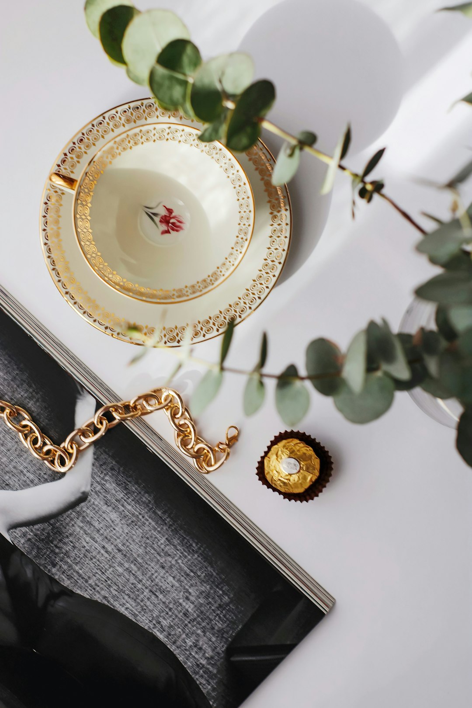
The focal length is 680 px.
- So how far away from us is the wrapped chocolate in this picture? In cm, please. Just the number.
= 36.8
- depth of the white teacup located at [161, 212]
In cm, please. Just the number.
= 39.8
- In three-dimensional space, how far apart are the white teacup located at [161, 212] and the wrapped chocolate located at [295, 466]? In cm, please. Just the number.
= 16.5
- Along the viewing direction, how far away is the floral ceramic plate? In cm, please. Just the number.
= 39.8
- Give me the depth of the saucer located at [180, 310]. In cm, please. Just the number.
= 38.6
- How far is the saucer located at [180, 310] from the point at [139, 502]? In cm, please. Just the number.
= 11.5
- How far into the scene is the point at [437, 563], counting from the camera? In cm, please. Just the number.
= 37.9
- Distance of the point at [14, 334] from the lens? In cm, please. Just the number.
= 41.2
